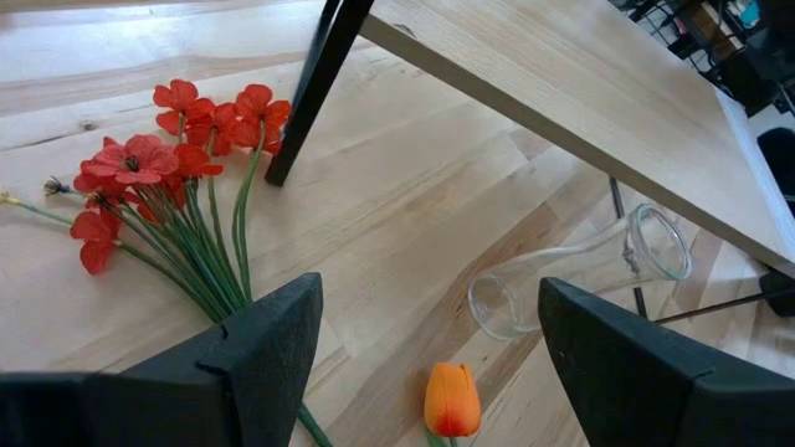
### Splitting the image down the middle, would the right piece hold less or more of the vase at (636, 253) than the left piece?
More

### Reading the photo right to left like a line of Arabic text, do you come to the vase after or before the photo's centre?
Before

